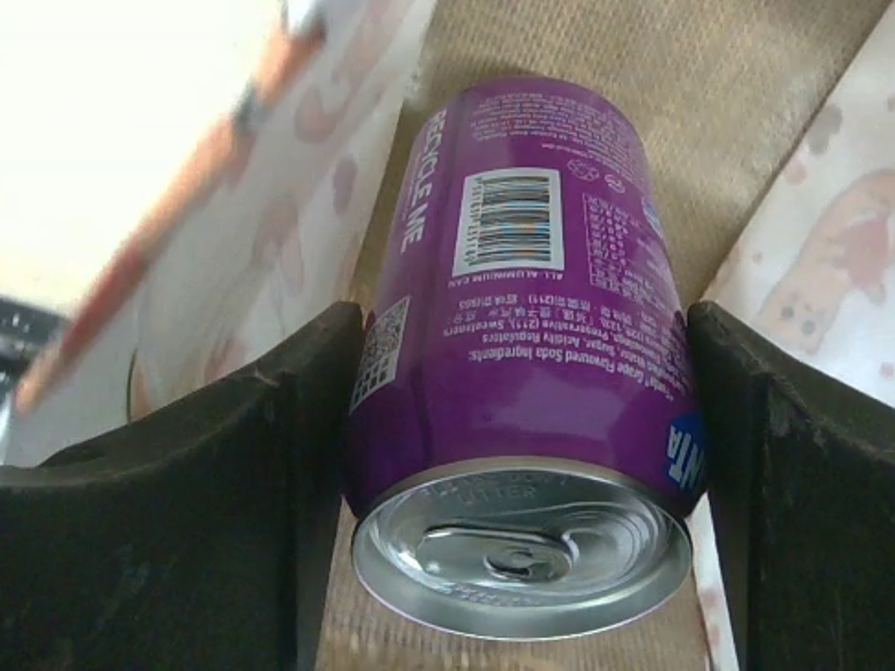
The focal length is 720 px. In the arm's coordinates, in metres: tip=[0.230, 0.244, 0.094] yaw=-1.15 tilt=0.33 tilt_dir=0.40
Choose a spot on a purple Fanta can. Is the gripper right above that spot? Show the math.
Purple Fanta can: pixel (526, 431)
Where the gripper would land: (526, 316)
Gap right in the image ≈ 0.000 m
Gap up in the image ≈ 0.017 m, ignoring height (the point only appears below the landing spot because of the viewpoint)
Image right, in the arm's axes = (cos(yaw), sin(yaw)) = (cos(-1.15), sin(-1.15)) = (0.408, -0.913)
Image up, in the arm's axes = (-sin(yaw), cos(yaw)) = (0.913, 0.408)
Move = gap right * image right + gap up * image up = 0.000 * (0.408, -0.913) + 0.017 * (0.913, 0.408) = (0.016, 0.007) m
Goal = tip + move = (0.230, 0.244) + (0.016, 0.007) = (0.246, 0.251) m
Length of the move = sqrt(0.016^2 + 0.007^2) = 0.017 m
Lined up (within 0.02 m)? 0.017 < 0.02, so yes
